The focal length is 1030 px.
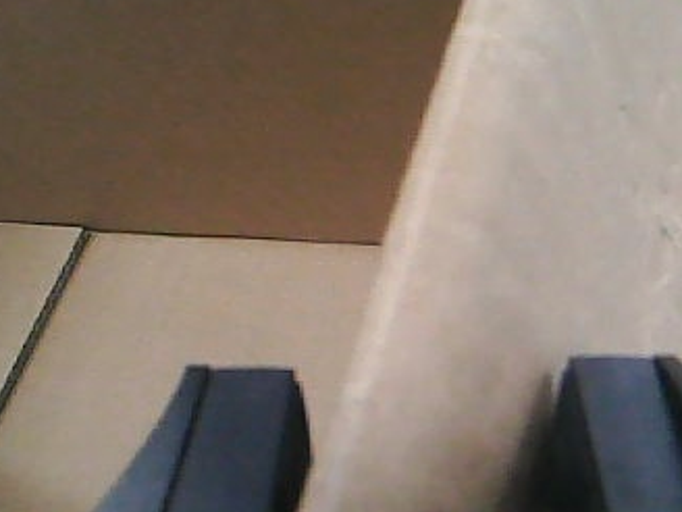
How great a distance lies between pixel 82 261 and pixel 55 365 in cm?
4.4

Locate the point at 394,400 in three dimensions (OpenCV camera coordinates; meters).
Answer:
(0.005, 0.013, 0.097)

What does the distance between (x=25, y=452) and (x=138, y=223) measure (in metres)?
0.088

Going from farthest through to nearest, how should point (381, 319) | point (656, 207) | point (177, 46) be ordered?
point (177, 46) > point (656, 207) > point (381, 319)

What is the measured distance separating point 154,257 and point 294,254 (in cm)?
6.0

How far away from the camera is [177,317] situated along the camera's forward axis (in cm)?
38.6

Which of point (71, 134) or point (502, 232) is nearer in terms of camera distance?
point (502, 232)

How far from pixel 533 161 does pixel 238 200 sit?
0.248 m

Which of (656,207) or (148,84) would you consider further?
(148,84)

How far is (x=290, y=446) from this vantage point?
0.098m

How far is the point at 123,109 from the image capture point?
1.077 ft

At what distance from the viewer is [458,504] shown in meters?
0.102

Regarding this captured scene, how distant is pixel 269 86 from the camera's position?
294mm

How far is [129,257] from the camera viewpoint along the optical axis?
16.12 inches

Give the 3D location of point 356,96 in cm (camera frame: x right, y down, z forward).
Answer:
(0.4, -4.5, 28.8)

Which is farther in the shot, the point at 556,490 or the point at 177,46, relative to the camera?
the point at 177,46

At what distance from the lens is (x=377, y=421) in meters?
0.096

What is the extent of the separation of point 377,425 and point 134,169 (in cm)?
27.5

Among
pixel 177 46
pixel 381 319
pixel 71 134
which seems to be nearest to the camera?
pixel 381 319

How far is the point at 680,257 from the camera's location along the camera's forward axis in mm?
165

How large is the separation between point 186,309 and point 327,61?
143 mm

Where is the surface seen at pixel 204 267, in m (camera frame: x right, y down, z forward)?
(-0.051, 0.004, 0.394)

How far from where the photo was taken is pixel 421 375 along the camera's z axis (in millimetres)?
98
